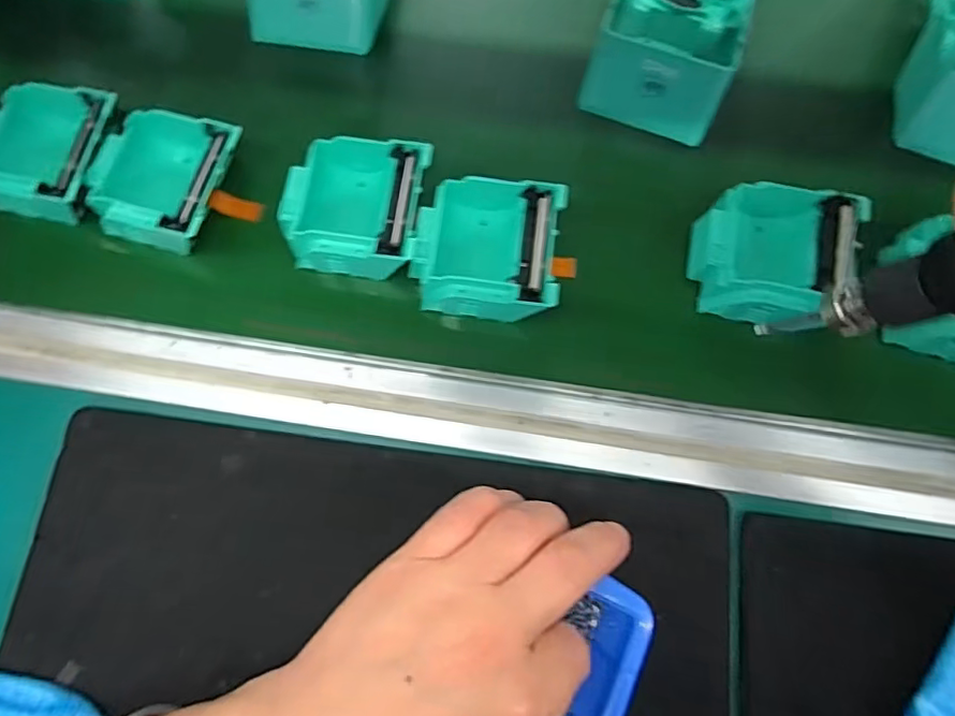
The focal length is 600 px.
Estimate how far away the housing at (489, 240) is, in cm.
34.7
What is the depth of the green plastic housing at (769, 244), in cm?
34.2
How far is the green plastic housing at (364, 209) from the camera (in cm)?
35.5
